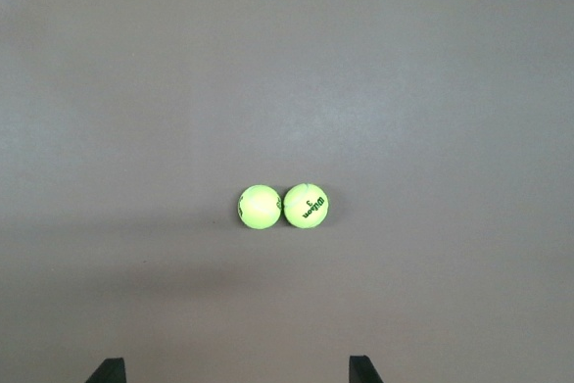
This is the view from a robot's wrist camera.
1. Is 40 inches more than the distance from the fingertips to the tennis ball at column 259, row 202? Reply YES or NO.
YES.
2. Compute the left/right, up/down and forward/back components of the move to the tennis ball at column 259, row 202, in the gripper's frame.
0.4 inches to the right / 1.9 inches up / 15.9 inches forward.
